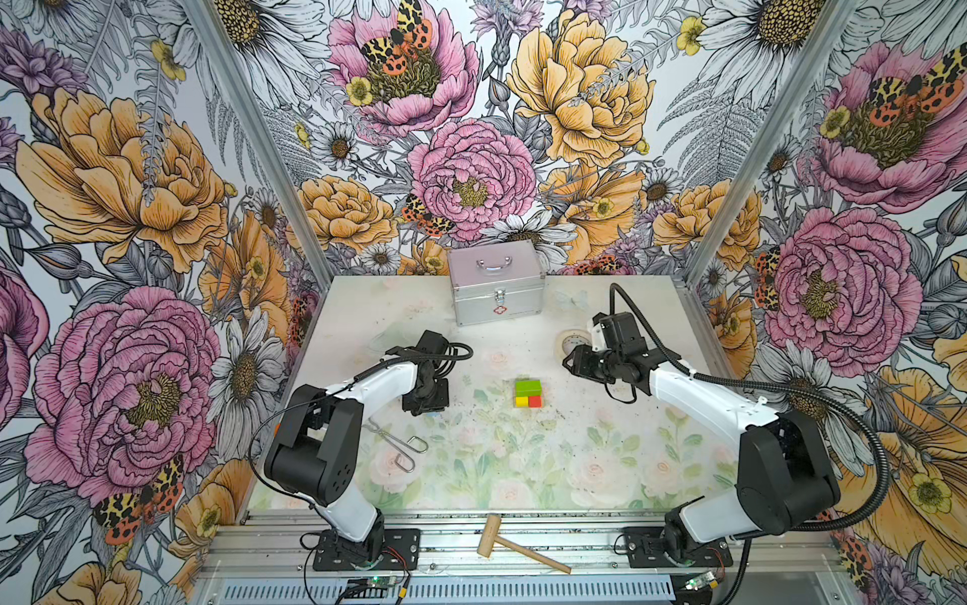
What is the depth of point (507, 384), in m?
0.996
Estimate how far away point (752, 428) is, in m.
0.462
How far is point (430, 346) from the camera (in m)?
0.767
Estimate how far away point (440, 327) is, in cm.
109.8
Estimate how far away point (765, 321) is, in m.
0.958
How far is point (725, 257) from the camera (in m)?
1.112
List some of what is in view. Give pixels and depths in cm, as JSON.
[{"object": "wooden mallet", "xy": [489, 537], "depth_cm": 75.0}]
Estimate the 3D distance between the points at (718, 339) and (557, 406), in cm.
57.5
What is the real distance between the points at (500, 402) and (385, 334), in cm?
39.0
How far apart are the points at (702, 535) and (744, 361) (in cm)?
58.3
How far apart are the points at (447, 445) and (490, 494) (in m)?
0.146
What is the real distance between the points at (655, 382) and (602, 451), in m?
0.340
